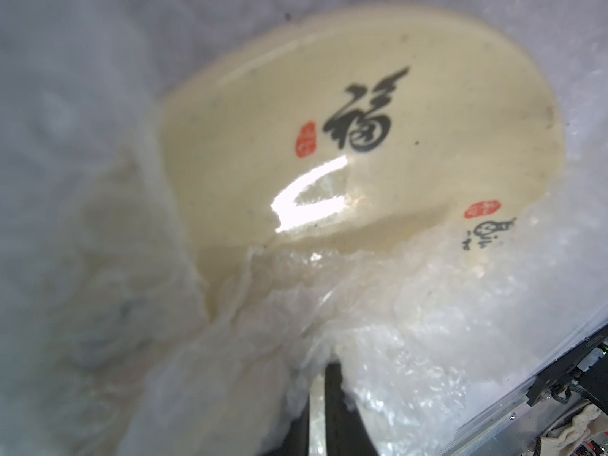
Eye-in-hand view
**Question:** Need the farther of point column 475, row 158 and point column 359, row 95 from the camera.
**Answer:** point column 475, row 158

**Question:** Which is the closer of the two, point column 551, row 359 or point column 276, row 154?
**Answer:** point column 276, row 154

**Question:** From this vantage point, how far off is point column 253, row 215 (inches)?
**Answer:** 2.9

